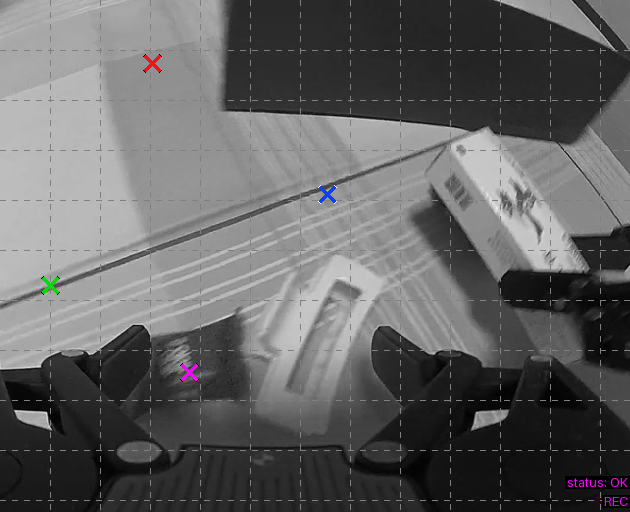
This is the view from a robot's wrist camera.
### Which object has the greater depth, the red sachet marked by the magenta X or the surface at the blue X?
surface at the blue X

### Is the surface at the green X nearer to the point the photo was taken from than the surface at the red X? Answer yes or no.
yes

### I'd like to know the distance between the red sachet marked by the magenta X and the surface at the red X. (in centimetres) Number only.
26.3

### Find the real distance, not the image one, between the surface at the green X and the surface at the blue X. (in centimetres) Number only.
18.9

